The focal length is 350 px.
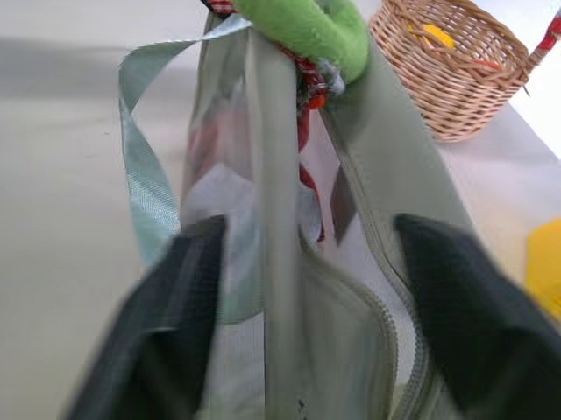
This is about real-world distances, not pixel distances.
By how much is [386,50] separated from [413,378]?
1.285 feet

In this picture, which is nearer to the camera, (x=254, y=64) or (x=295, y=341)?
(x=295, y=341)

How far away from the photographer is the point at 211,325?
77 millimetres

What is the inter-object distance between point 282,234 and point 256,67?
57 millimetres

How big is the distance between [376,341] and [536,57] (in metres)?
0.442

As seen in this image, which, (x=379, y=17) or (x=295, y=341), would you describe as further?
(x=379, y=17)

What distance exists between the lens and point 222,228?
0.090 m

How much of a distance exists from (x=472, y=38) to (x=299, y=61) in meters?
0.483

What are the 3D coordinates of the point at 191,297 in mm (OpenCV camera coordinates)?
(-16, 17, 66)

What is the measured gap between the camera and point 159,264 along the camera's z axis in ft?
0.244

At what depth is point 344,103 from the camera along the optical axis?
131mm

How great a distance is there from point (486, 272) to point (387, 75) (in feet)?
0.290

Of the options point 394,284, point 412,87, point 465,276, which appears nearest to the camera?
point 465,276

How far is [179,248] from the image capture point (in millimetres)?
77

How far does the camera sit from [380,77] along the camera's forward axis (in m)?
0.129

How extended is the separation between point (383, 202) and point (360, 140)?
0.027 meters

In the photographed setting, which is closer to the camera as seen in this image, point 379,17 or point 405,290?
point 405,290

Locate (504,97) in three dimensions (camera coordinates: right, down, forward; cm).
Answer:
(26.6, -13.1, 39.9)

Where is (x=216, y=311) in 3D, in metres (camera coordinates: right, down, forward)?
(-0.014, 0.025, 0.083)

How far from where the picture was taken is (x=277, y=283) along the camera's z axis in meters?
0.085

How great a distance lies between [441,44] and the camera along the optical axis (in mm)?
348

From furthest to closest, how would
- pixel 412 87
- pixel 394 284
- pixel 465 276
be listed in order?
pixel 412 87
pixel 394 284
pixel 465 276

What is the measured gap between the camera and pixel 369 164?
0.411 feet
